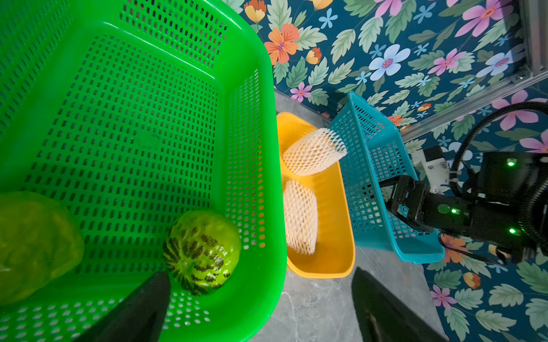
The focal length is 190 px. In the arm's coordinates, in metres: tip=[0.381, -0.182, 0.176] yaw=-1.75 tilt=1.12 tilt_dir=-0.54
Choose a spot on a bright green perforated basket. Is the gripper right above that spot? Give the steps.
Bright green perforated basket: pixel (118, 118)
Spot straight below the gripper: (198, 286)
Gap right in the picture: about -0.107 m
Gap up in the picture: about 0.166 m
Picture right, in the arm's axes = (cos(yaw), sin(yaw)) = (cos(-1.75), sin(-1.75)) = (-0.178, -0.984)
Picture up, in the arm's axes = (-sin(yaw), cos(yaw)) = (0.984, -0.178)
Move = gap right * picture right + gap up * picture up = -0.107 * (-0.178, -0.984) + 0.166 * (0.984, -0.178) = (0.182, 0.076) m
Goal = tip + move = (0.381, -0.182) + (0.182, 0.076) = (0.563, -0.106) m
Distance to move = sqrt(0.182^2 + 0.076^2) = 0.197 m
Lined up (within 0.02 m)? 0.197 >= 0.02, so no
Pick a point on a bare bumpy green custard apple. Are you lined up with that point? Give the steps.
Bare bumpy green custard apple: pixel (201, 252)
Spot straight below the gripper: (198, 286)
Gap right in the picture: about -0.004 m
Gap up in the picture: about 0.024 m
Picture right, in the arm's axes = (cos(yaw), sin(yaw)) = (cos(-1.75), sin(-1.75)) = (-0.178, -0.984)
Picture up, in the arm's axes = (-sin(yaw), cos(yaw)) = (0.984, -0.178)
Move = gap right * picture right + gap up * picture up = -0.004 * (-0.178, -0.984) + 0.024 * (0.984, -0.178) = (0.024, 0.000) m
Goal = tip + move = (0.381, -0.182) + (0.024, 0.000) = (0.405, -0.182) m
Distance to move = sqrt(0.024^2 + 0.000^2) = 0.024 m
Lined up (within 0.02 m)? 0.024 >= 0.02, so no
